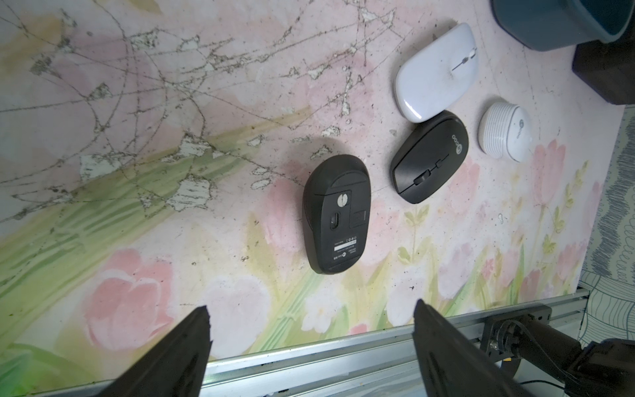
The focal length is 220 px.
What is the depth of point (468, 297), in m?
0.32
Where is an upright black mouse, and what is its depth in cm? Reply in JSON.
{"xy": [429, 157], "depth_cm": 20.8}
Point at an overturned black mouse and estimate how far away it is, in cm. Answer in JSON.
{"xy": [334, 213], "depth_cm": 16.9}
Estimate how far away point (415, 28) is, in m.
0.21
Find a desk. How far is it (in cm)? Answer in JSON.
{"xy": [138, 103], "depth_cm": 13.8}
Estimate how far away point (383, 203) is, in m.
0.23
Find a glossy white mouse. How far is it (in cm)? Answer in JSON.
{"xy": [434, 74], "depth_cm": 20.0}
